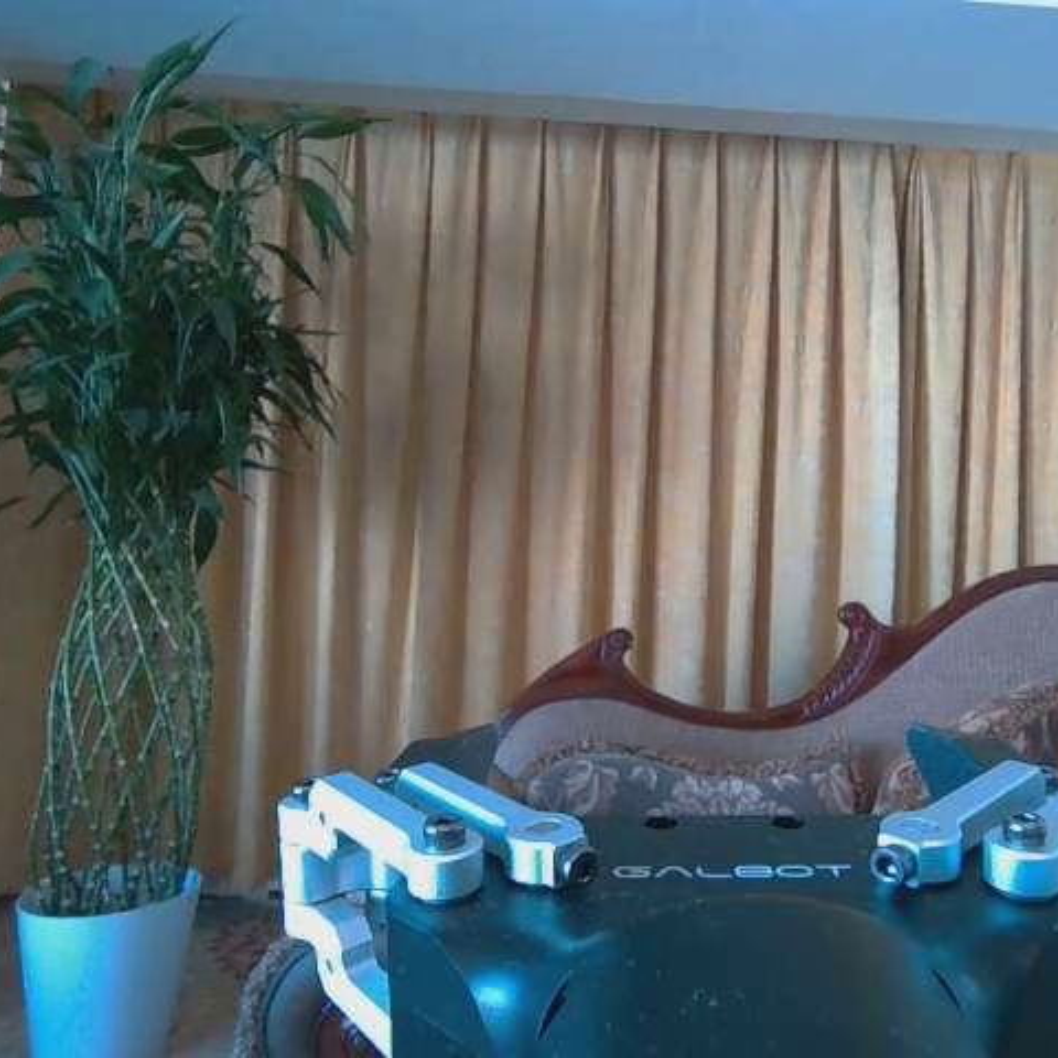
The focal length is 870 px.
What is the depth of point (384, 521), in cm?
252.6
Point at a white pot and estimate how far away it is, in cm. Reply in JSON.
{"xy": [100, 975], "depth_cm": 167.4}
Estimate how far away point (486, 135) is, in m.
2.559
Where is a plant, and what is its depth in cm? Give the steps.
Pixel: (144, 358)
Opposite edges: (157, 56), (157, 898)
Size in pixels = 898 - 56 = 842 px
Actual size ≈ 168.9 cm
Depth = focal length · actual size / size in pixels = 870 · 168.9 / 842 = 174.5 cm
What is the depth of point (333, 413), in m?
2.522
